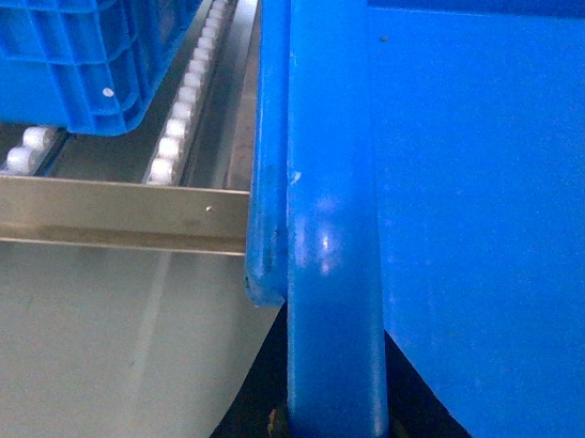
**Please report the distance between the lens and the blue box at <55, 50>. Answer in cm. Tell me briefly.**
The depth of the blue box at <55, 50> is 39.0 cm.

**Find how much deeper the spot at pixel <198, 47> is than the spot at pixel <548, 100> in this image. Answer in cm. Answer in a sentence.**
The depth of the spot at pixel <198, 47> minus the depth of the spot at pixel <548, 100> comes out to 40.0 cm.

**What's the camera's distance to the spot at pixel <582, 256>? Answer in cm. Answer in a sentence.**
The depth at the spot at pixel <582, 256> is 24.3 cm.

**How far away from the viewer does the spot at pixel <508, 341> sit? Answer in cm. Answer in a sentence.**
The depth at the spot at pixel <508, 341> is 22.5 cm.

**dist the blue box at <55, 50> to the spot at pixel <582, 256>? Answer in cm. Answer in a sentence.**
The blue box at <55, 50> and the spot at pixel <582, 256> are 44.4 cm apart.

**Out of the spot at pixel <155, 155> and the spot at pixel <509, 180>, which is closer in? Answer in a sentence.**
Weighing the spot at pixel <155, 155> against the spot at pixel <509, 180> for camera distance, the nearer is the spot at pixel <509, 180>.

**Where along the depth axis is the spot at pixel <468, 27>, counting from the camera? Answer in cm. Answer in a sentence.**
Looking through the camera, the spot at pixel <468, 27> is about 28.9 cm away.

